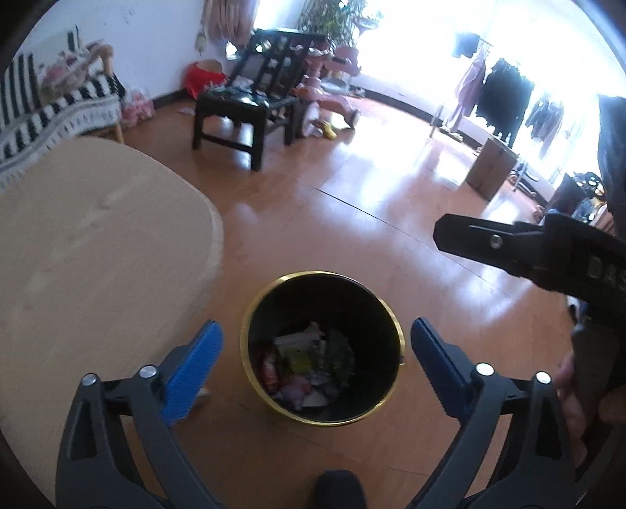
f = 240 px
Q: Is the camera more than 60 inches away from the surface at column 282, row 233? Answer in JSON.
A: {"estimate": false}
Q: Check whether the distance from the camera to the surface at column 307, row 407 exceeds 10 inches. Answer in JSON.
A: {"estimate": true}
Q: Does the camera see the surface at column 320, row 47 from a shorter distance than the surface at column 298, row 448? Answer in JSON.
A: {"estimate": false}
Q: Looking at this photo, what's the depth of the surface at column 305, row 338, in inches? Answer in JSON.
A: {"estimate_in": 20.4}
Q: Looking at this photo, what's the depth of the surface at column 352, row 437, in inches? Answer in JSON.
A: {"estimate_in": 17.2}
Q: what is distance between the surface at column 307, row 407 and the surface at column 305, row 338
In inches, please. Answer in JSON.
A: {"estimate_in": 6.2}
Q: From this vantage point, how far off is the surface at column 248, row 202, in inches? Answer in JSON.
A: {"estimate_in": 33.4}
